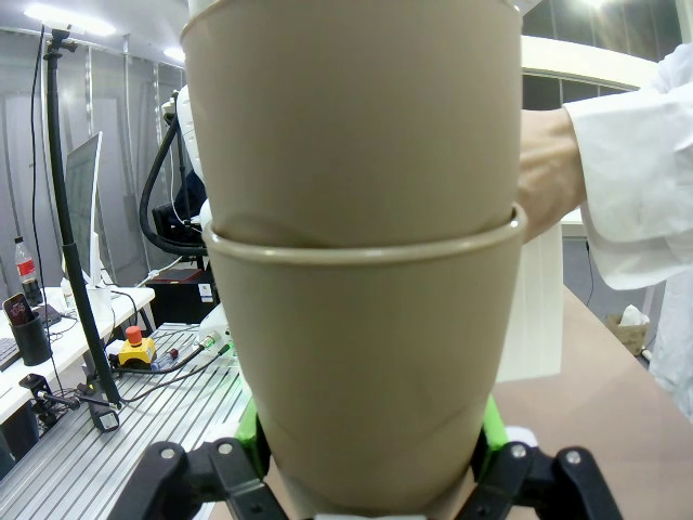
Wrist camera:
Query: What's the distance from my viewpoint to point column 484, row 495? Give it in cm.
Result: 7.8 cm.
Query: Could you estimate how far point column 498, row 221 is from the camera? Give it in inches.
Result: 2.8 in.
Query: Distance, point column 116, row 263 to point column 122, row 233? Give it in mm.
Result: 314 mm.
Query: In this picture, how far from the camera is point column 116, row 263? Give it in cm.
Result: 327.0 cm.
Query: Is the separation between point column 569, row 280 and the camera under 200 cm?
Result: No.
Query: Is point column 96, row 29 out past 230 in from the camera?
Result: No.
